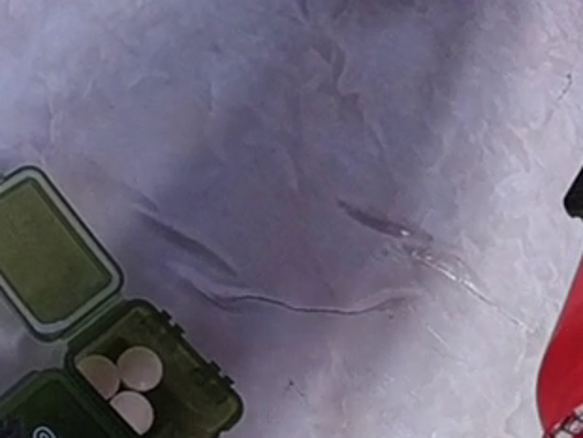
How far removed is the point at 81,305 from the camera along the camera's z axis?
0.16 metres

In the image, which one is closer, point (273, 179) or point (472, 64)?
point (273, 179)

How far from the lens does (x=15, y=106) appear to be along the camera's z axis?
19.0 cm

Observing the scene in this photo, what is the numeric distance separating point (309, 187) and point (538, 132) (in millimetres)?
152

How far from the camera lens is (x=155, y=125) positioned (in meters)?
0.21

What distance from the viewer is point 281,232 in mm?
219

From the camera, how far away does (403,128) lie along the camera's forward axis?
0.27m

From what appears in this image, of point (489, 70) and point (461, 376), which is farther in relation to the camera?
point (489, 70)

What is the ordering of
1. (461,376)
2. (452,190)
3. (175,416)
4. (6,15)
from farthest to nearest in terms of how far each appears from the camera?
(452,190), (461,376), (6,15), (175,416)

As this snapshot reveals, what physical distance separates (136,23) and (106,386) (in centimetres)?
13.5

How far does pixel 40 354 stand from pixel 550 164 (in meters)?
0.25

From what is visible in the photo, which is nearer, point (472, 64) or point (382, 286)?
point (382, 286)

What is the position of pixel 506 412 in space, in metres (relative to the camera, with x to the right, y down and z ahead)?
(0.078, 0.072, 0.229)

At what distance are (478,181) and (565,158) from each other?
0.07 metres

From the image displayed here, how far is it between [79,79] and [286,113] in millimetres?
77

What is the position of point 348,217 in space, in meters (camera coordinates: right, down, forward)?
(0.020, -0.001, 0.235)

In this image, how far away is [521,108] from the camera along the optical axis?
1.062 ft

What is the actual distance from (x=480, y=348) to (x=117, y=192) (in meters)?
0.14

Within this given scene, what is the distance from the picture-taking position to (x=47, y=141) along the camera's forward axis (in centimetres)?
19.1

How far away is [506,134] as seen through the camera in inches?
12.08

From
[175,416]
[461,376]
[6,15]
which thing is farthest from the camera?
[461,376]

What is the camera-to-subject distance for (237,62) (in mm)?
243

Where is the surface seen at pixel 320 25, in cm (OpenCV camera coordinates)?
(1.2, -8.3, 27.6)
